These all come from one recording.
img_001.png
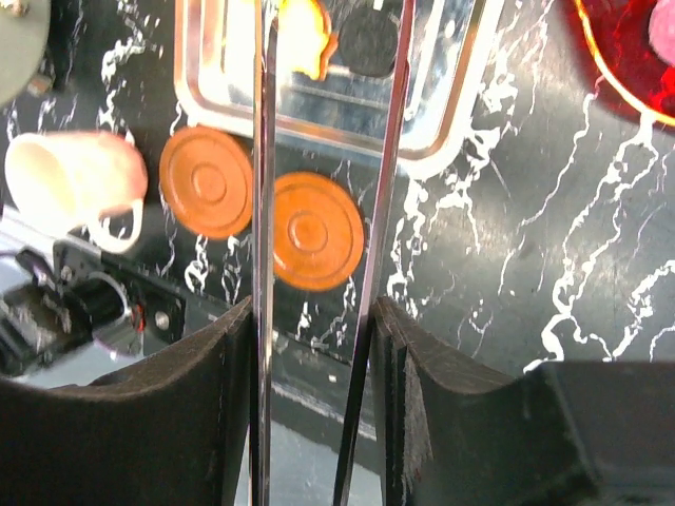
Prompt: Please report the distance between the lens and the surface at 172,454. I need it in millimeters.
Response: 63

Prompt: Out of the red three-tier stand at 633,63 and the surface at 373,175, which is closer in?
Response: red three-tier stand at 633,63

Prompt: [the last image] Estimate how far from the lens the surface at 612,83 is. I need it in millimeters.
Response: 262

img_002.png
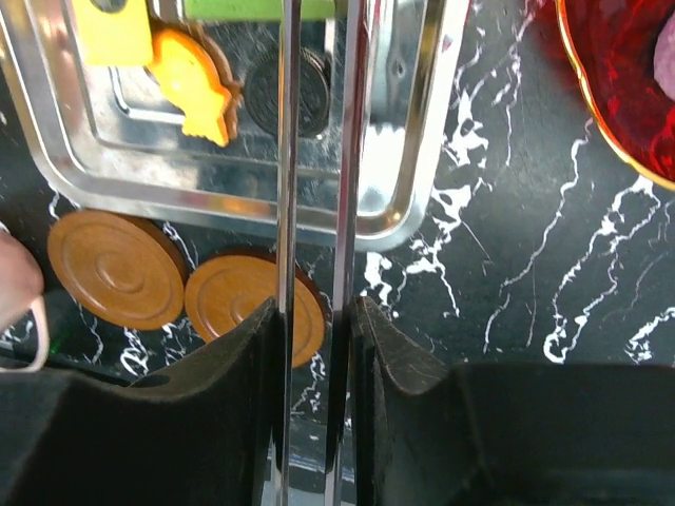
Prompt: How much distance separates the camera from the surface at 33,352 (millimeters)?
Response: 408

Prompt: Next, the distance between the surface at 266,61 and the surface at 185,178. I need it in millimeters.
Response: 100

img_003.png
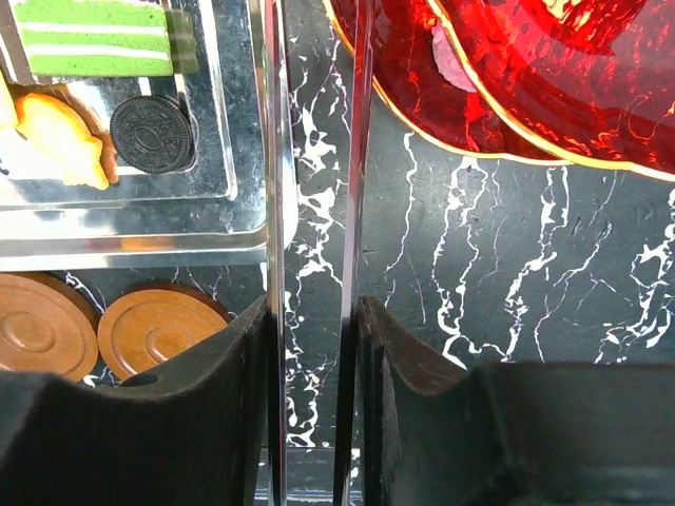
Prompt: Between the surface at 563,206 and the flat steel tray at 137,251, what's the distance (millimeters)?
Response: 295

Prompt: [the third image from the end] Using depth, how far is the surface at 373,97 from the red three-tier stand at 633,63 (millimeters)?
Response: 171

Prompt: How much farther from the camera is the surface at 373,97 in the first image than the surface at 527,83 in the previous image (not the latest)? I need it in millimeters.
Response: 117

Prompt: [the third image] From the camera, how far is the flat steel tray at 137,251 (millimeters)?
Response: 287

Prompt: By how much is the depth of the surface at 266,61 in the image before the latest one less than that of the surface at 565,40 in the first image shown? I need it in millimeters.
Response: 60

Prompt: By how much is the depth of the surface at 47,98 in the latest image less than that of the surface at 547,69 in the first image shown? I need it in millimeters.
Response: 42

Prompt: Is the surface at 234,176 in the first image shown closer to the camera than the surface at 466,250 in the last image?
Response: no

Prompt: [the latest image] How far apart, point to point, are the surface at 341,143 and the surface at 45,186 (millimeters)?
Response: 198

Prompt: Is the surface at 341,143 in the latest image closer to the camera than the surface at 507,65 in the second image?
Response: no

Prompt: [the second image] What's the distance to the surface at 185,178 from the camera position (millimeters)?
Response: 271

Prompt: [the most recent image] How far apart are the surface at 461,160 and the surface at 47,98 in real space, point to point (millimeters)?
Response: 250

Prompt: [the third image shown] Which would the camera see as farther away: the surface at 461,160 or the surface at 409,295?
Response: surface at 409,295

